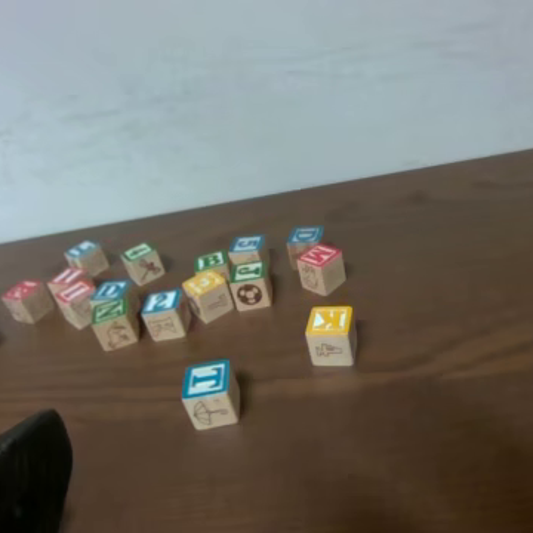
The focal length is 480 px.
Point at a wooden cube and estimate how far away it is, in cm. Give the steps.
Position in the image: (209, 387)
Opposite edges: (204, 363), (217, 427)
Size in the image = sqrt((217 - 204)^2 + (427 - 363)^2) = 65 px
True size ≈ 4.2 cm
Distance from the camera = focal length * true size / size in the image = 480 * 4.2 / 65 = 31.0 cm
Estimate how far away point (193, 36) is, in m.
0.52
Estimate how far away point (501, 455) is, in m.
0.26
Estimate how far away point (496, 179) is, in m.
0.53
